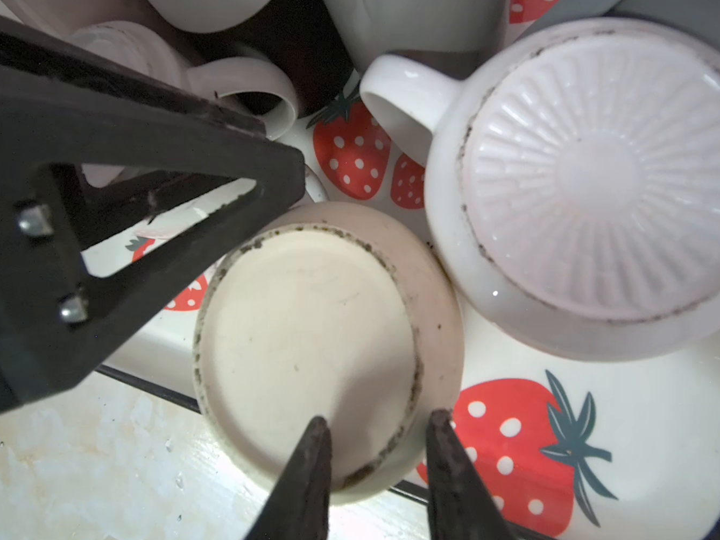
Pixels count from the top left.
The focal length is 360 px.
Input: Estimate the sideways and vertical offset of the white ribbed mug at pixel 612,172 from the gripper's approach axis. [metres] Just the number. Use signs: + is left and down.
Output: (-0.063, -0.057)
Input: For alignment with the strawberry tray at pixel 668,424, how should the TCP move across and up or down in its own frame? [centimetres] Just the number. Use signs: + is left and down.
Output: (-12.9, 5.6)
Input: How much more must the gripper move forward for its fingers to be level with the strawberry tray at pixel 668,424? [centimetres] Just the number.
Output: 4.2
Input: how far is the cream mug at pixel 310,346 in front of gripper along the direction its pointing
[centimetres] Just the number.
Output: 1.5
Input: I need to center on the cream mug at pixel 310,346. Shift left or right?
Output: left
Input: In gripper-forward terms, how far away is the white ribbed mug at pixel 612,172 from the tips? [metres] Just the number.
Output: 0.028
